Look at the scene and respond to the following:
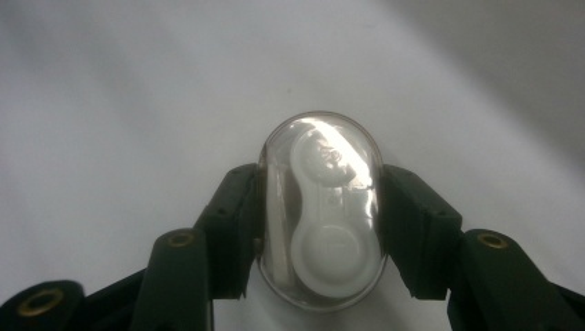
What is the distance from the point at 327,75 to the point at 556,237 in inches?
4.42

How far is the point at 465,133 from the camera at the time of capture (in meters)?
0.128

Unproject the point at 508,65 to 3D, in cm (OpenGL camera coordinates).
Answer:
(10.1, 4.7, -13.9)

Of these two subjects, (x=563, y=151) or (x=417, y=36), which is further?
(x=417, y=36)

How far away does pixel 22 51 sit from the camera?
0.151 m

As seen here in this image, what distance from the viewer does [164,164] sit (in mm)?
128

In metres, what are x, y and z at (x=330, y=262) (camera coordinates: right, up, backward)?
(0.010, -0.024, -0.075)

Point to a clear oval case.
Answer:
(320, 210)

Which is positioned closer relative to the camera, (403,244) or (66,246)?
(403,244)

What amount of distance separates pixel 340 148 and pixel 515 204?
0.083 metres

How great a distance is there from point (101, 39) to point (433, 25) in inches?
6.64

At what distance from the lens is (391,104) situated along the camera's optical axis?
134 millimetres

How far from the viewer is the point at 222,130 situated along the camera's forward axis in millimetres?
132

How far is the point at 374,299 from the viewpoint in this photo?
107 mm

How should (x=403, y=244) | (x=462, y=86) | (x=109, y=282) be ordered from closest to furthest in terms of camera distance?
(x=403, y=244), (x=109, y=282), (x=462, y=86)

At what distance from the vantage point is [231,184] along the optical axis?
0.082 metres

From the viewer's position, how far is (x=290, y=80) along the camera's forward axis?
14.0 centimetres

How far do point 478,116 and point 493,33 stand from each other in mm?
49
